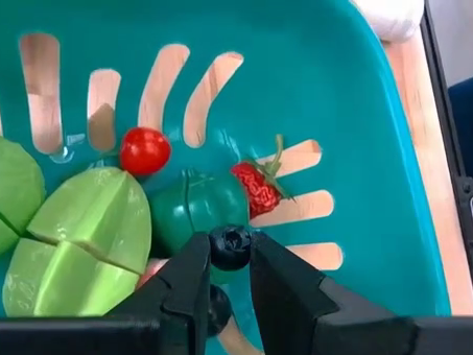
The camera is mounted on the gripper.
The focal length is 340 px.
Q1. If the items were listed from top to bottom as they appear in the image, would the dark round berry come before the strawberry at pixel (256,188)?
A1. no

Q2. If the true camera distance of the strawberry at pixel (256,188) were mistakenly recorded as the distance of the dark round berry, would the recorded value for the dark round berry be too high or too low?
A2. too high

